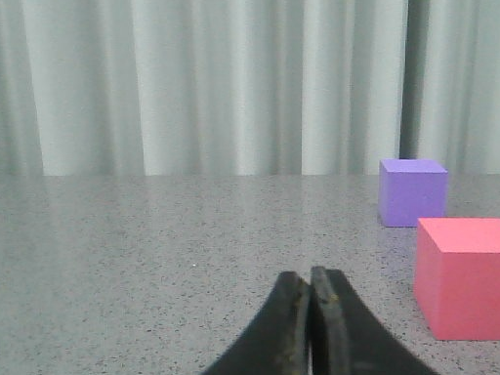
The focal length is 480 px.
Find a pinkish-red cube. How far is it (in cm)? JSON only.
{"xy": [476, 277], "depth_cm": 29.0}
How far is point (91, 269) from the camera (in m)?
0.397
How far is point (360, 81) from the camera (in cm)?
70.3
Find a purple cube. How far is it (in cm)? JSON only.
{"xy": [412, 191], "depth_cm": 48.4}
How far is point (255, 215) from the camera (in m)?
0.529
